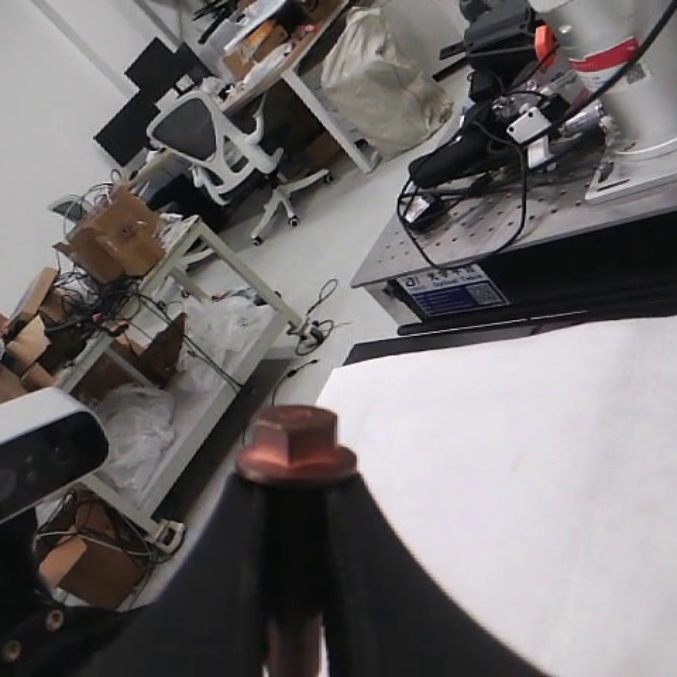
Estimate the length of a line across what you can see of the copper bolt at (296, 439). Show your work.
Physical size ≈ 1.3 cm
Edge pixels: (296, 406), (296, 484)
Size in pixels = 484 - 406 = 78 px
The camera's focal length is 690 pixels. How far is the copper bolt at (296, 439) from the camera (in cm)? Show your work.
Depth = focal length * physical size / size in pixels = 690 * 1.3 / 78 = 11.5 cm
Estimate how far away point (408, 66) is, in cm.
315.8
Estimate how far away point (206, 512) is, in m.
2.417
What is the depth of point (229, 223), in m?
4.574
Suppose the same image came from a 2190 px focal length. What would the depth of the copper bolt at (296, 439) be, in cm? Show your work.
Depth = focal length * physical size / size in pixels = 2190 * 1.3 / 78 = 36.5 cm
